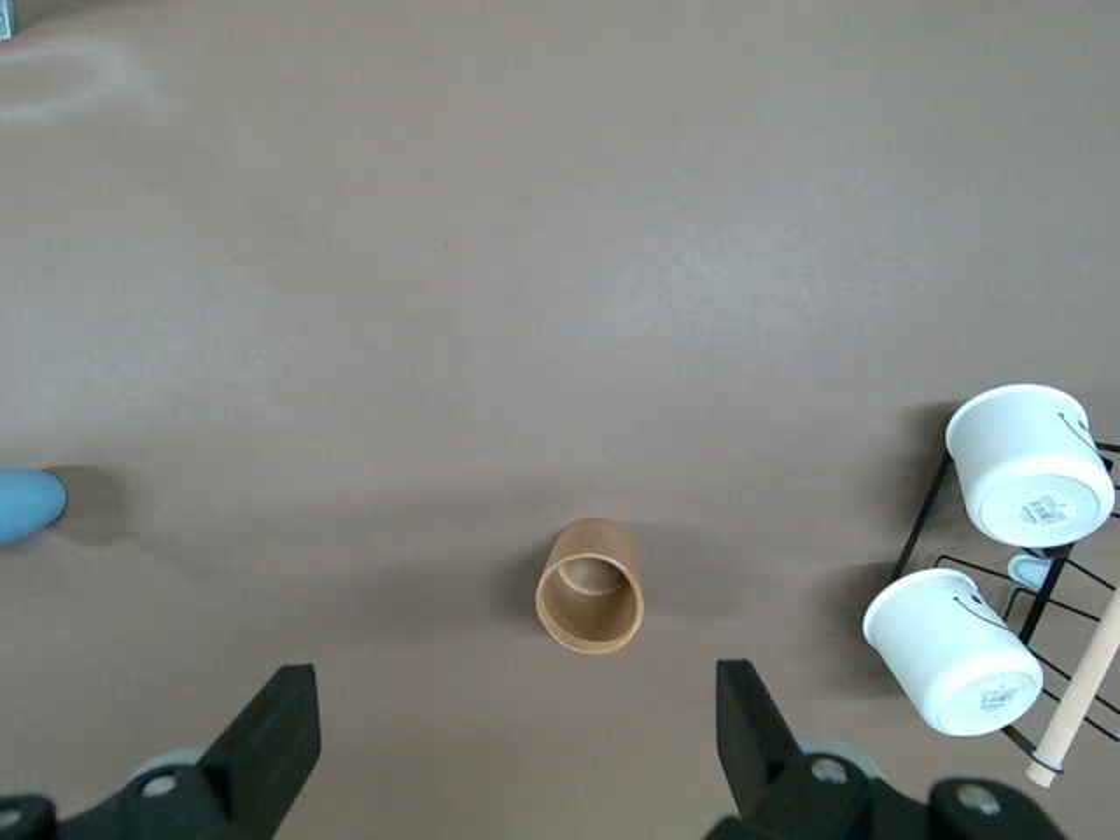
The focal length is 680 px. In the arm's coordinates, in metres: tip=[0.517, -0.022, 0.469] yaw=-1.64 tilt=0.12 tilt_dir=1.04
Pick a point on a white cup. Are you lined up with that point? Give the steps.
White cup: pixel (1036, 485)
Going straight down, the gripper lands at: (601, 453)
Gap right in the picture: about 0.302 m
Gap up in the picture: about -0.006 m
Picture right, in the arm's axes = (cos(yaw), sin(yaw)) = (cos(-1.64), sin(-1.64)) = (-0.069, -0.998)
Picture up, in the arm's axes = (-sin(yaw), cos(yaw)) = (0.998, -0.069)
Move = gap right * picture right + gap up * picture up = 0.302 * (-0.069, -0.998) + (-0.006) * (0.998, -0.069) = (-0.027, -0.301) m
Goal = tip + move = (0.517, -0.022) + (-0.027, -0.301) = (0.490, -0.323) m
Distance to move = sqrt((-0.027)^2 + (-0.301)^2) = 0.302 m
Lined up (within 0.02 m)? 0.302 >= 0.02, so no
